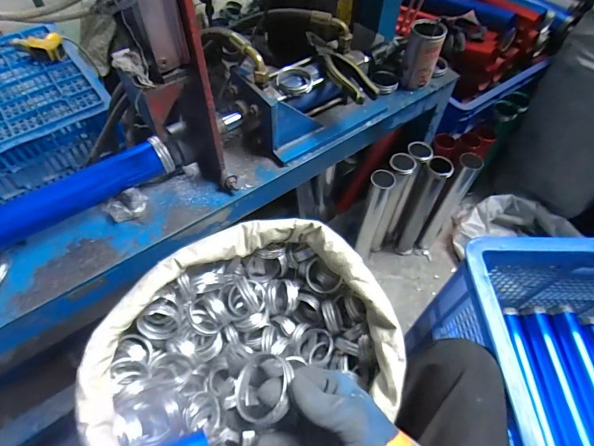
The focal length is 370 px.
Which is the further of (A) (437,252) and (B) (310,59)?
(A) (437,252)

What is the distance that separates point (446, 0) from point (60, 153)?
41.81 inches

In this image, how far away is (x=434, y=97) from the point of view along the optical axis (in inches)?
30.89

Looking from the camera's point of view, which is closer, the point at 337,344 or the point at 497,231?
the point at 337,344

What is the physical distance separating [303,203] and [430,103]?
1.316 feet

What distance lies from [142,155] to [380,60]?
0.479 m

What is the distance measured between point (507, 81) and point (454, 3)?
0.254m

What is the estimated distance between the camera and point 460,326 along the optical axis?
0.620 m

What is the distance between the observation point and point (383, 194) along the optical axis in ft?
2.767

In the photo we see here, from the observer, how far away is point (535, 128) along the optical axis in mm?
1080

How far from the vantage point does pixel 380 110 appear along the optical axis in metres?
0.712

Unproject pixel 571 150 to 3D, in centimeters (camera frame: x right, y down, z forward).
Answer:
(76.4, -20.2, 103.1)

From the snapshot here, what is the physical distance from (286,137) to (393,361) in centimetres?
38.6

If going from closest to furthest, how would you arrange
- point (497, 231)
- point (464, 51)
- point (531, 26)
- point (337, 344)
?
point (337, 344), point (464, 51), point (531, 26), point (497, 231)

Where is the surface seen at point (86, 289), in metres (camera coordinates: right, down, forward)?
(-0.291, 0.092, 0.513)

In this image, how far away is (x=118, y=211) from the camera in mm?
548

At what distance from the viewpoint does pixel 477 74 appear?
2.905 feet

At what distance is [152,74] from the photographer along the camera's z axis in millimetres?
418

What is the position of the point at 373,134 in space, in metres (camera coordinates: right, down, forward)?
(0.149, -0.174, 0.726)

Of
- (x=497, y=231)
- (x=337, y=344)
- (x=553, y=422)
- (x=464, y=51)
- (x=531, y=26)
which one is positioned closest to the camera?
(x=337, y=344)

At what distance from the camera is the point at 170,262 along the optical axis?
19.47 inches

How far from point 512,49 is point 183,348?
1088 millimetres

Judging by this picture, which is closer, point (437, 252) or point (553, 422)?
point (553, 422)
